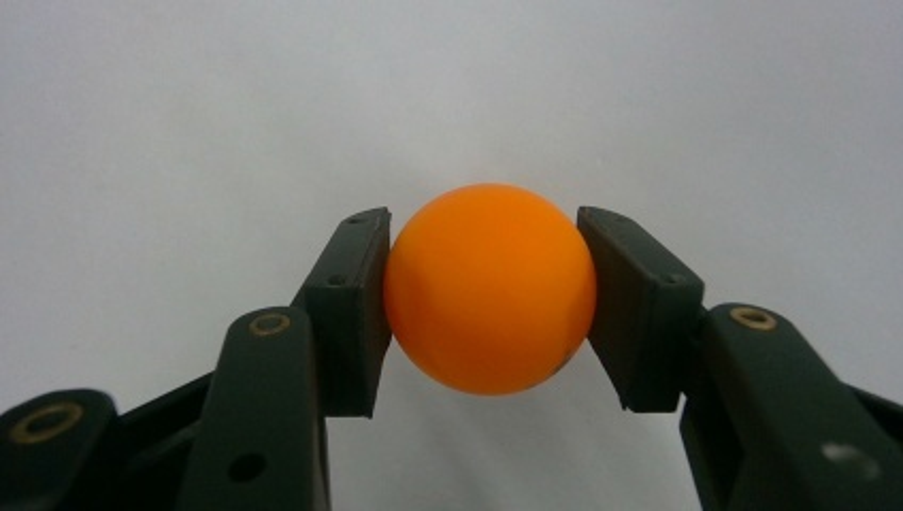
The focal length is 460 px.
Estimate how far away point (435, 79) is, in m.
0.153
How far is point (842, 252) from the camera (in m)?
0.133
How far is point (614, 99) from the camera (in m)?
0.144
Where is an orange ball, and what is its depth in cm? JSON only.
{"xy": [490, 271], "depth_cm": 8.7}
